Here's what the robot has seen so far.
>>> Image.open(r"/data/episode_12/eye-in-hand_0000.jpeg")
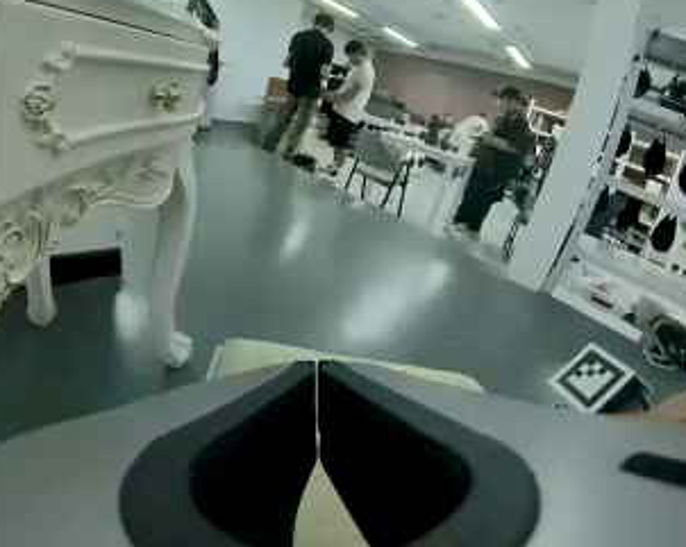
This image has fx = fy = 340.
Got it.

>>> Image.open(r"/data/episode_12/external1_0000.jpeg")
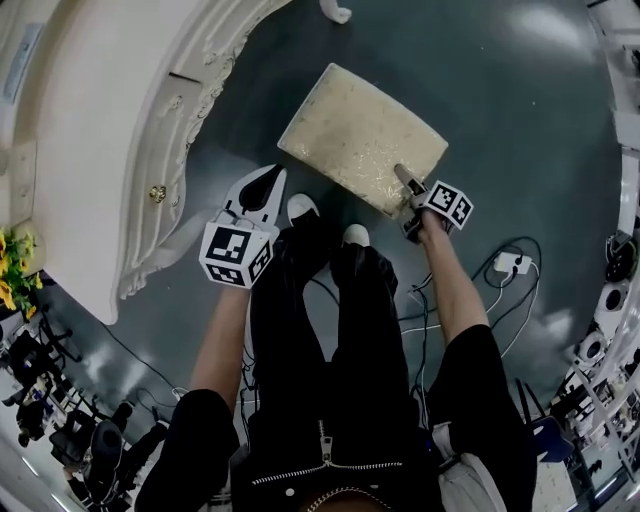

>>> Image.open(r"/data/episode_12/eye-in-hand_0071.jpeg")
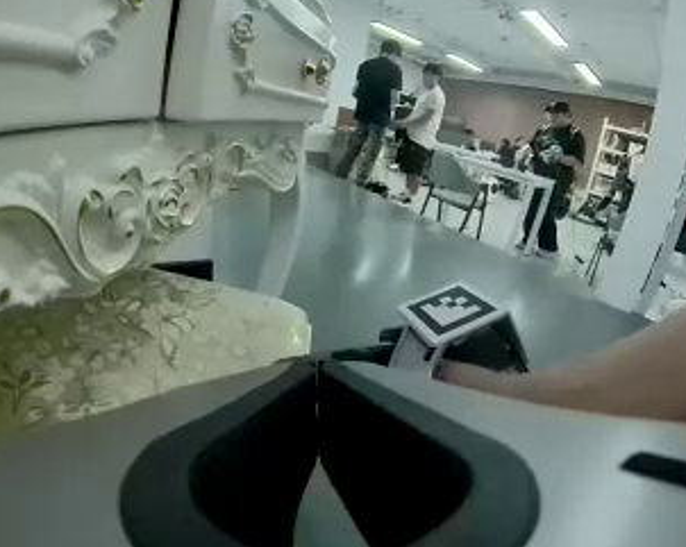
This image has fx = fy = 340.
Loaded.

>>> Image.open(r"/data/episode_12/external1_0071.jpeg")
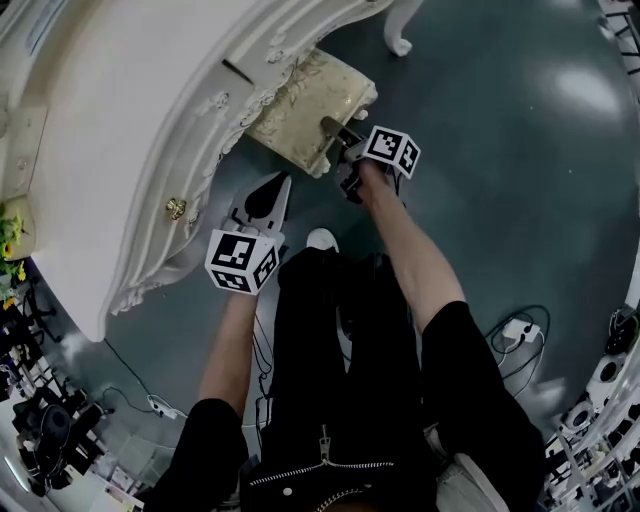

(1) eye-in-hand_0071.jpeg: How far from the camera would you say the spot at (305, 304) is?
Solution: About 119.3 centimeters
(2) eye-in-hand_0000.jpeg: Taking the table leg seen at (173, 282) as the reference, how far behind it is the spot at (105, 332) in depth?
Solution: About 14.6 centimeters
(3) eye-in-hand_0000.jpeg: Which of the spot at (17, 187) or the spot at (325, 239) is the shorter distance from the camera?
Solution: The spot at (17, 187)
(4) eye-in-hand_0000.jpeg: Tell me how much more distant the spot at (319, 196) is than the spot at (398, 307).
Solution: About 101.4 centimeters
